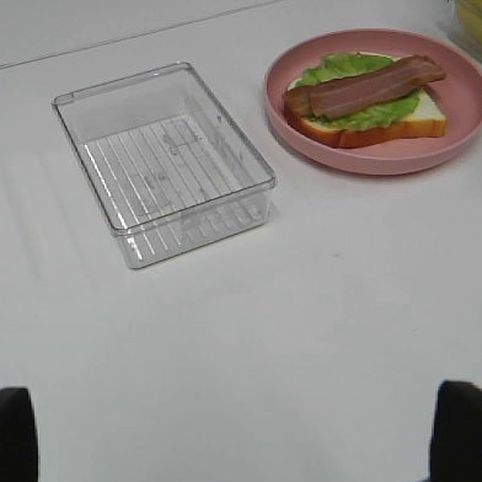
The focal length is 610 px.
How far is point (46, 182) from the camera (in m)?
0.544
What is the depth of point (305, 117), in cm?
55.7
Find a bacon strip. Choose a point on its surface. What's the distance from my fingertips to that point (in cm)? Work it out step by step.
Where the fingertips would meet: pixel (232, 426), depth ≈ 12.1 cm
Bacon strip: pixel (337, 97), depth ≈ 55.0 cm
Forward = object depth - fingertip depth = 55.0 - 12.1 = 42.9 cm
Right of the fingertips ≈ 9.5 cm
Down from the fingertips ≈ -18.5 cm
Straight-line distance = √(forward² + right² + down²) = √(42.9² + 9.5² + (-18.5)²) = 47.7 cm
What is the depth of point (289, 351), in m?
0.421
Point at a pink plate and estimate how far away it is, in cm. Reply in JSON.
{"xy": [462, 96], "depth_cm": 58.2}
